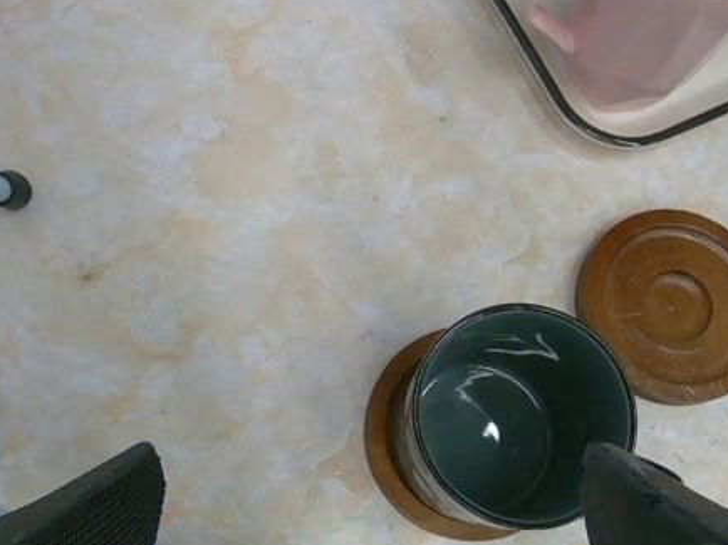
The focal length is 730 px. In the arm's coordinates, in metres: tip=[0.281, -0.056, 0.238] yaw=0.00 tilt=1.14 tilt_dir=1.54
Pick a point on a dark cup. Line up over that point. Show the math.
Dark cup: at (514, 398)
Going straight down, the gripper lands at: (346, 523)
Error right in the picture ≈ 0.085 m
Error up in the picture ≈ 0.062 m
Picture right, in the arm's axes = (cos(yaw), sin(yaw)) = (cos(0.00), sin(0.00)) = (1.000, 0.000)
Picture up, in the arm's axes = (-sin(yaw), cos(yaw)) = (0.000, 1.000)
Move = error right · picture right + error up · picture up = 0.085 · (1.000, 0.000) + 0.062 · (0.000, 1.000) = (0.085, 0.062) m
Target = tip + move = (0.281, -0.056) + (0.085, 0.062) = (0.366, 0.006) m
Distance to move = √(0.085² + 0.062²) = 0.105 m
Lined up before the move (within 0.02 m)? 0.105 ≥ 0.02, so no
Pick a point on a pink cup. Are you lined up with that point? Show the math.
Pink cup: at (653, 17)
Going straight down, the gripper lands at: (346, 523)
Error right in the picture ≈ 0.140 m
Error up in the picture ≈ 0.227 m
Picture right, in the arm's axes = (cos(yaw), sin(yaw)) = (cos(0.00), sin(0.00)) = (1.000, 0.000)
Picture up, in the arm's axes = (-sin(yaw), cos(yaw)) = (0.000, 1.000)
Move = error right · picture right + error up · picture up = 0.140 · (1.000, 0.000) + 0.227 · (0.000, 1.000) = (0.140, 0.227) m
Target = tip + move = (0.281, -0.056) + (0.140, 0.227) = (0.421, 0.171) m
Distance to move = √(0.140² + 0.227²) = 0.267 m
Lined up (within 0.02 m)? 0.267 ≥ 0.02, so no
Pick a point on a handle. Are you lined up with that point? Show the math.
Handle: at (544, 20)
Going straight down, the gripper lands at: (346, 523)
Error right in the picture ≈ 0.099 m
Error up in the picture ≈ 0.250 m
Picture right, in the arm's axes = (cos(yaw), sin(yaw)) = (cos(0.00), sin(0.00)) = (1.000, 0.000)
Picture up, in the arm's axes = (-sin(yaw), cos(yaw)) = (0.000, 1.000)
Move = error right · picture right + error up · picture up = 0.099 · (1.000, 0.000) + 0.250 · (0.000, 1.000) = (0.099, 0.250) m
Target = tip + move = (0.281, -0.056) + (0.099, 0.250) = (0.380, 0.194) m
Distance to move = √(0.099² + 0.250²) = 0.269 m
Lined up (within 0.02 m)? 0.269 ≥ 0.02, so no
